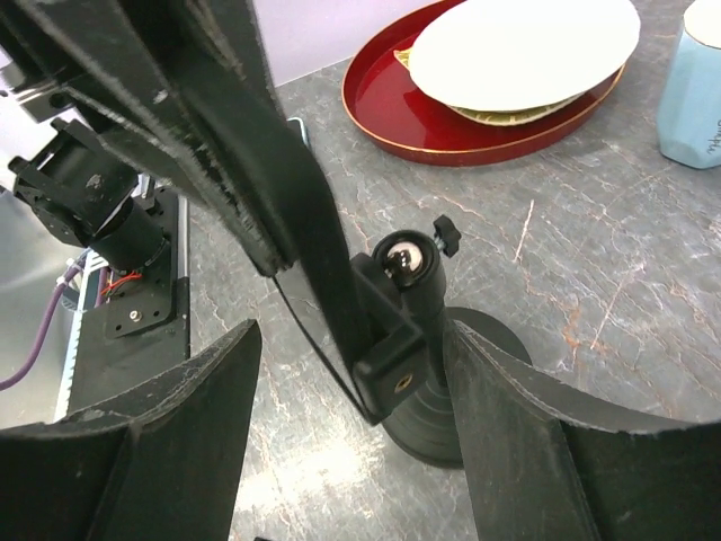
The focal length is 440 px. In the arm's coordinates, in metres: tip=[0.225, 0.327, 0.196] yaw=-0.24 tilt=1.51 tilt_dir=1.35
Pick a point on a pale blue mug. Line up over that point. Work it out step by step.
Pale blue mug: pixel (690, 109)
Where the gripper would land: (352, 332)
Error right in the image ≈ 0.229 m
Error up in the image ≈ 0.214 m
Image right, in the arm's axes = (cos(yaw), sin(yaw)) = (cos(-0.24), sin(-0.24)) = (0.971, -0.238)
Image up, in the arm's axes = (-sin(yaw), cos(yaw)) = (0.238, 0.971)
Move = error right × image right + error up × image up = 0.229 × (0.971, -0.238) + 0.214 × (0.238, 0.971) = (0.273, 0.153) m
Target = tip + move = (0.225, 0.327) + (0.273, 0.153) = (0.498, 0.480) m
Distance to move = √(0.273² + 0.153²) = 0.313 m
Lined up before moving (within 0.02 m)? 0.313 ≥ 0.02, so no
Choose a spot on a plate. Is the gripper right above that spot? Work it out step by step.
Plate: pixel (491, 55)
Where the gripper would land: (352, 332)
Error right in the image ≈ 0.117 m
Error up in the image ≈ 0.385 m
Image right, in the arm's axes = (cos(yaw), sin(yaw)) = (cos(-0.24), sin(-0.24)) = (0.971, -0.238)
Image up, in the arm's axes = (-sin(yaw), cos(yaw)) = (0.238, 0.971)
Move = error right × image right + error up × image up = 0.117 × (0.971, -0.238) + 0.385 × (0.238, 0.971) = (0.205, 0.346) m
Target = tip + move = (0.225, 0.327) + (0.205, 0.346) = (0.430, 0.673) m
Distance to move = √(0.205² + 0.346²) = 0.402 m
Lined up (within 0.02 m)? 0.402 ≥ 0.02, so no
